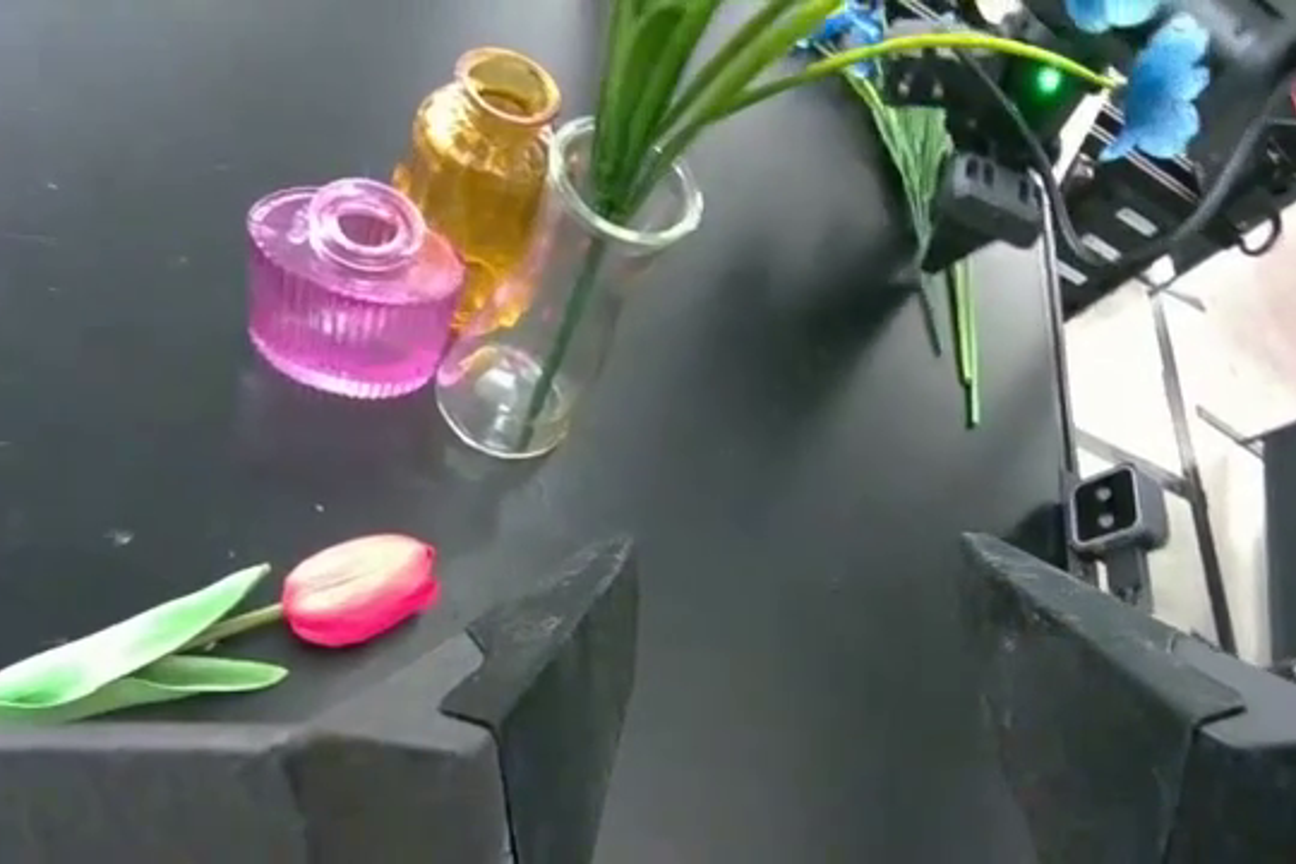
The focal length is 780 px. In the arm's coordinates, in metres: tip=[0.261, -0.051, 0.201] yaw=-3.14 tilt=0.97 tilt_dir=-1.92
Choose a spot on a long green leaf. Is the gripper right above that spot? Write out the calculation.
Long green leaf: at (75, 668)
Spot straight below the gripper: (486, 769)
Gap right in the picture ≈ -0.125 m
Gap up in the picture ≈ 0.016 m
Picture right, in the arm's axes = (cos(yaw), sin(yaw)) = (cos(-3.14), sin(-3.14)) = (-1.000, -0.002)
Picture up, in the arm's axes = (-sin(yaw), cos(yaw)) = (0.002, -1.000)
Move = gap right × picture right + gap up × picture up = -0.125 × (-1.000, -0.002) + 0.016 × (0.002, -1.000) = (0.125, -0.016) m
New position = tip + move = (0.261, -0.051) + (0.125, -0.016) = (0.386, -0.067) m
Length of the move = √(0.125² + (-0.016)²) = 0.126 m
Lined up (within 0.02 m)? 0.126 ≥ 0.02, so no
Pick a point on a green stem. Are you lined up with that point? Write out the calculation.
Green stem: at (236, 625)
Spot straight below the gripper: (486, 769)
Gap right in the picture ≈ -0.091 m
Gap up in the picture ≈ 0.037 m
Picture right, in the arm's axes = (cos(yaw), sin(yaw)) = (cos(-3.14), sin(-3.14)) = (-1.000, -0.002)
Picture up, in the arm's axes = (-sin(yaw), cos(yaw)) = (0.002, -1.000)
Move = gap right × picture right + gap up × picture up = -0.091 × (-1.000, -0.002) + 0.037 × (0.002, -1.000) = (0.091, -0.037) m
New position = tip + move = (0.261, -0.051) + (0.091, -0.037) = (0.352, -0.088) m
Length of the move = √(0.091² + (-0.037)²) = 0.098 m
Lined up (within 0.02 m)? 0.098 ≥ 0.02, so no
